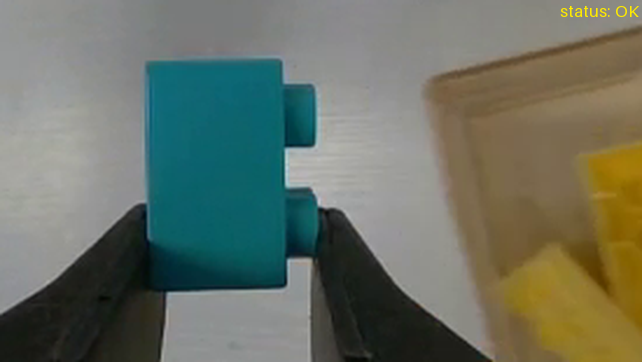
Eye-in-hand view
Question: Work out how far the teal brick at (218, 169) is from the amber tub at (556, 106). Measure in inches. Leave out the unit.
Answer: 8.8

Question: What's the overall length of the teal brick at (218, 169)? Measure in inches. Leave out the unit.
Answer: 1.3

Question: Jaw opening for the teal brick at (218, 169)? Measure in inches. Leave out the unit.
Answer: 0.8

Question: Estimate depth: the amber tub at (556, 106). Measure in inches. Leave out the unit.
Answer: 12.8

